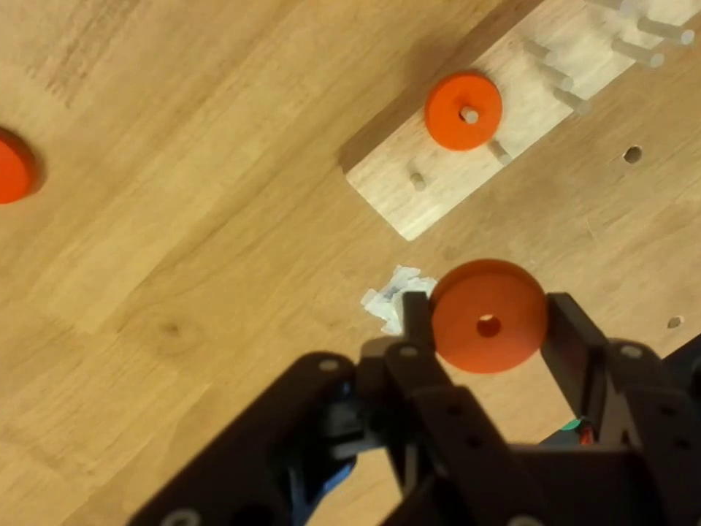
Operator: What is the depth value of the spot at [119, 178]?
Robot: roughly 28.1 centimetres
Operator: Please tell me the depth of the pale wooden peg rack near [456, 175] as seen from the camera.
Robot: roughly 27.7 centimetres
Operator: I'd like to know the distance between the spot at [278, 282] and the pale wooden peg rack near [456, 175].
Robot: roughly 11.9 centimetres
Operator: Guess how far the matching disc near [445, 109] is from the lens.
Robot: roughly 24.9 centimetres
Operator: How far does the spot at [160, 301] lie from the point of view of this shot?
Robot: roughly 31.8 centimetres
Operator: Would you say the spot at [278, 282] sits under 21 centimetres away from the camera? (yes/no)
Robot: no
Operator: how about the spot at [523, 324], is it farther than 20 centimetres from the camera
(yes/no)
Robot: no
